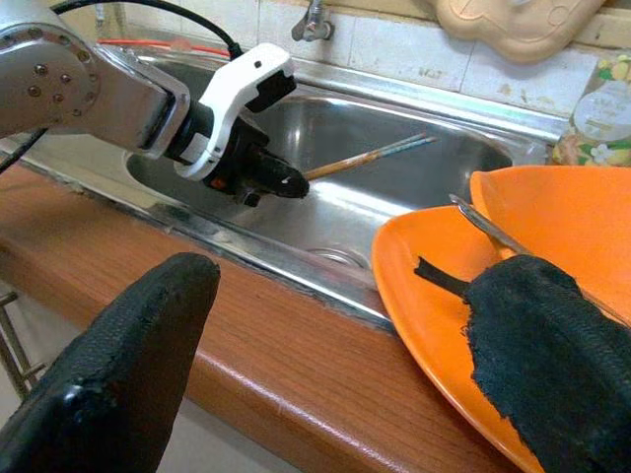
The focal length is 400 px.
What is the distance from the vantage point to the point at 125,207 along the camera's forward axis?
26.7cm

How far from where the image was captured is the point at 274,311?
205 millimetres

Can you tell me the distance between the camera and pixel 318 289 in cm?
21.9

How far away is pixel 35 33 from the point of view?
196 mm

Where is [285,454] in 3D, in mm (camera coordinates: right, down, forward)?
(-13, 96, 169)

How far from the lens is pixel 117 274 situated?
0.218 metres

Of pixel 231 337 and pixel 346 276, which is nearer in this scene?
pixel 231 337

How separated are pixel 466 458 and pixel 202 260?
0.127 meters

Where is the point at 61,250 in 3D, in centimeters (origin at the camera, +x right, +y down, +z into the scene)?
(-14.6, 1.1, 22.9)

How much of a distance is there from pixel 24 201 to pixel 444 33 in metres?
0.564

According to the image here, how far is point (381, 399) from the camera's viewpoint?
0.551 ft

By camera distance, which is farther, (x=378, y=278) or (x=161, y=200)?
(x=161, y=200)

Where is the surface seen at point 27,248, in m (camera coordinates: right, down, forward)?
(-0.166, 0.010, 0.228)

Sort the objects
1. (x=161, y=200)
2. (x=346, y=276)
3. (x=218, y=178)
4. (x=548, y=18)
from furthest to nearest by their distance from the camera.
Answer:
(x=548, y=18), (x=218, y=178), (x=161, y=200), (x=346, y=276)

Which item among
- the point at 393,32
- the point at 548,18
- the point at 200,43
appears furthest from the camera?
the point at 200,43

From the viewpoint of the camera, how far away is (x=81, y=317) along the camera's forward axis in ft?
0.692

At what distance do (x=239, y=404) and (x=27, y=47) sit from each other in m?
0.199

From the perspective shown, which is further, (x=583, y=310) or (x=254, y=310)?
(x=254, y=310)

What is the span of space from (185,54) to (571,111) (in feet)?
2.072

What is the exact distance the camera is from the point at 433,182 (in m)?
0.562

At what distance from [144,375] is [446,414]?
13.9 centimetres

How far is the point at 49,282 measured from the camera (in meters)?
0.216

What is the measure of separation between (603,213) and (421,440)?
7.39 inches
